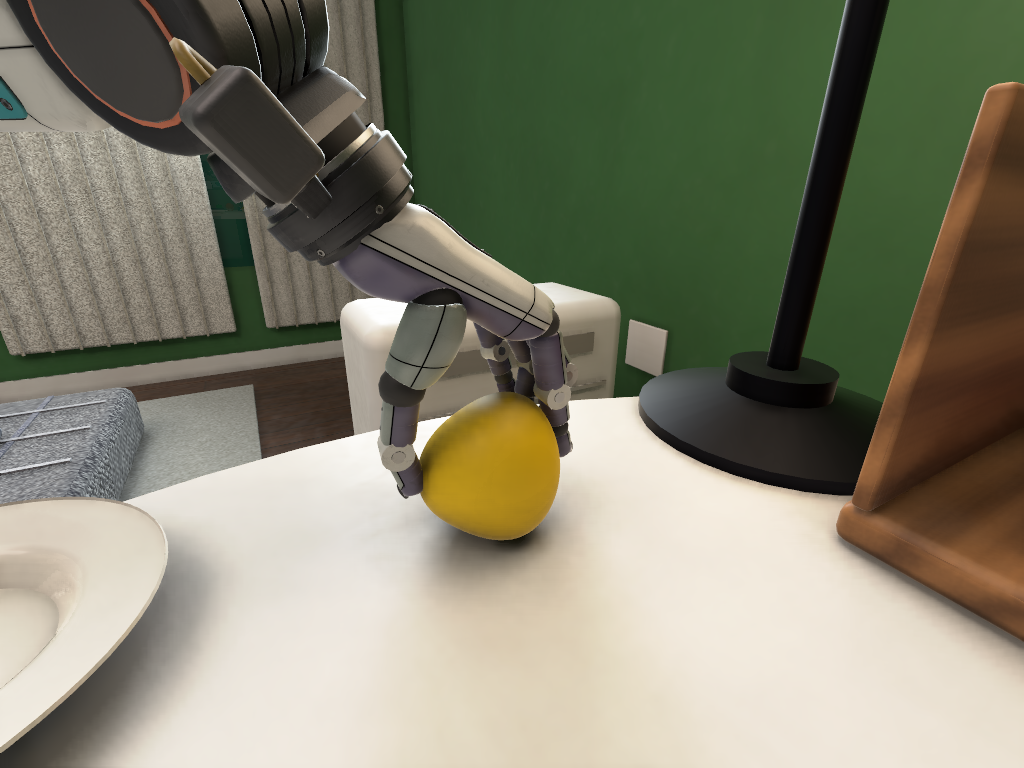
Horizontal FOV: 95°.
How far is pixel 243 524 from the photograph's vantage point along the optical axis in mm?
274

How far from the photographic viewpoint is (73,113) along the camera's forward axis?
0.556ft

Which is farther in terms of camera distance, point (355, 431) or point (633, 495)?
point (355, 431)

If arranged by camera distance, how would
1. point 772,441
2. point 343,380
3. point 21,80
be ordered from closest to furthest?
1. point 21,80
2. point 772,441
3. point 343,380

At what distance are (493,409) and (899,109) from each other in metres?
0.889

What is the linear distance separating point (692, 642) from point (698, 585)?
35 millimetres

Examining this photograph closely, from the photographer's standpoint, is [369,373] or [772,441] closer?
[772,441]

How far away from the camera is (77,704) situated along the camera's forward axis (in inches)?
6.97

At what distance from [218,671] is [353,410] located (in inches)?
33.09

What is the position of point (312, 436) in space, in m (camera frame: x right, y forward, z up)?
(-0.795, 1.882, -0.209)

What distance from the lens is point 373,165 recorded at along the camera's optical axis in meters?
0.179

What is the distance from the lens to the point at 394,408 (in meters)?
0.223

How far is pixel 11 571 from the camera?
0.223m

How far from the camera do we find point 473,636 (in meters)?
0.206

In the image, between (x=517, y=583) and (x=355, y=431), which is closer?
(x=517, y=583)

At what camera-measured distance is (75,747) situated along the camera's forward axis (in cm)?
16.3

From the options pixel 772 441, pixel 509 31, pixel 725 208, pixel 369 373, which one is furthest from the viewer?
pixel 509 31

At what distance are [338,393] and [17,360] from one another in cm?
140.1

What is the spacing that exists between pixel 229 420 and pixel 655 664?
216.9 cm

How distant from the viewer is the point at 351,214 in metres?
0.182

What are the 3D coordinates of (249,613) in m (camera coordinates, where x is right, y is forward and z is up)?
(-0.120, 0.216, -0.105)

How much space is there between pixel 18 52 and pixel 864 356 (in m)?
1.032

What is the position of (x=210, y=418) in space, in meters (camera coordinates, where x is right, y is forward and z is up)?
(-1.270, 1.990, -0.145)
